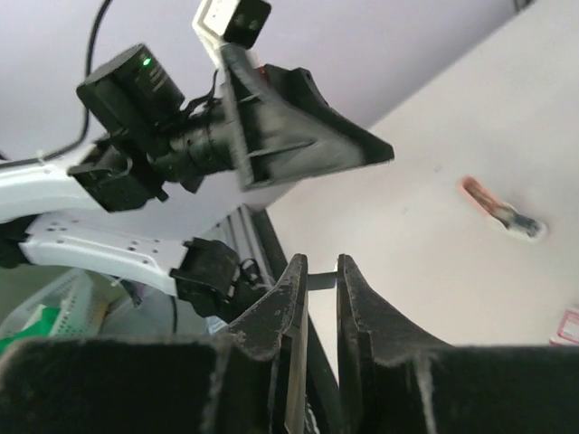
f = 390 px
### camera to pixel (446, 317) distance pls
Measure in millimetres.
Around 416 millimetres.

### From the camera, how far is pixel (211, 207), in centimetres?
Around 84.9 centimetres.

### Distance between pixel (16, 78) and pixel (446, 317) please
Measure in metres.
Around 0.719 metres.

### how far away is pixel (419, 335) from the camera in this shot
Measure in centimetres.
Around 7.4 centimetres.

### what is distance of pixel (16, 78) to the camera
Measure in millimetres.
Around 646 millimetres.

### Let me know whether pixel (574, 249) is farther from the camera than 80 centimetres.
No.

